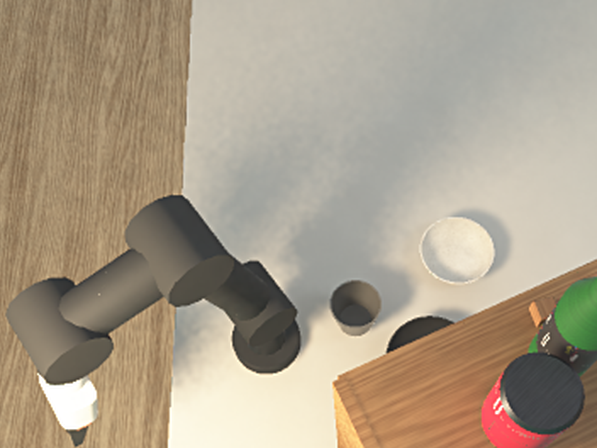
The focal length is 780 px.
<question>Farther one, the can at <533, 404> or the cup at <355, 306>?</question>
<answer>Between the can at <533, 404> and the cup at <355, 306>, the object deeper in the scene is the cup.</answer>
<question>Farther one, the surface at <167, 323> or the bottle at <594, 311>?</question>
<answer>Between the surface at <167, 323> and the bottle at <594, 311>, the object deeper in the scene is the surface at <167, 323>.</answer>
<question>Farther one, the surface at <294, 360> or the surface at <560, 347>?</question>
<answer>Between the surface at <294, 360> and the surface at <560, 347>, the object deeper in the scene is the surface at <294, 360>.</answer>
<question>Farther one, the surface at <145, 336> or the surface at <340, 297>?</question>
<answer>Between the surface at <145, 336> and the surface at <340, 297>, the object deeper in the scene is the surface at <145, 336>.</answer>
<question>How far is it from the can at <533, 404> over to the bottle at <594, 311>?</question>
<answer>Going straight from the can at <533, 404> to the bottle at <594, 311> covers 0.10 meters.</answer>
